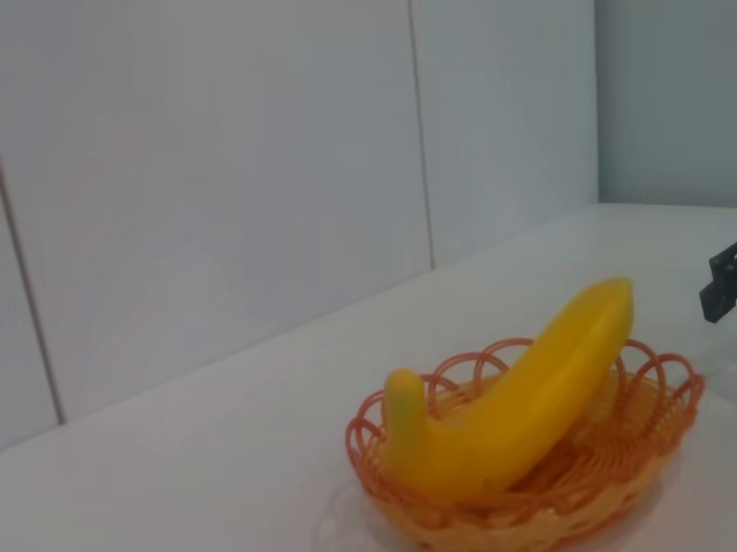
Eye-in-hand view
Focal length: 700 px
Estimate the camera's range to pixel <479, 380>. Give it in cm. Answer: 37.4 centimeters.
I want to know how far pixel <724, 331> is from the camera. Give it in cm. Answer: 49.4 centimeters.
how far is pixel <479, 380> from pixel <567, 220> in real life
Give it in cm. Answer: 56.1 centimeters.
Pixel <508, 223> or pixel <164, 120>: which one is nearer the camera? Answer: Pixel <164, 120>.
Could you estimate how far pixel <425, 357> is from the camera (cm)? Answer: 50.9 centimeters.
